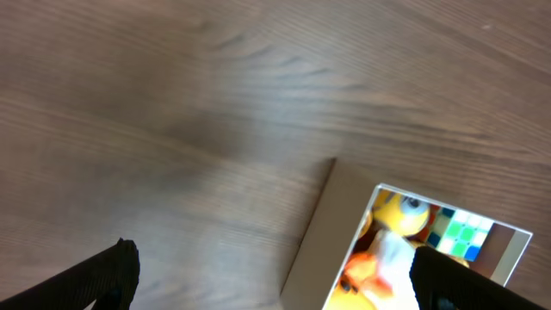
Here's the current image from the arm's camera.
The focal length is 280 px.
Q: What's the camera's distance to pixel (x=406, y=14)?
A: It's roughly 0.299 m from the lens.
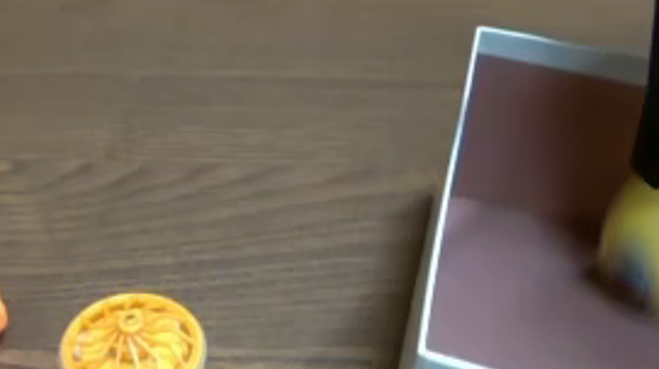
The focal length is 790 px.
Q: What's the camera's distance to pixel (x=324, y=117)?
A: It's roughly 0.448 m from the lens.
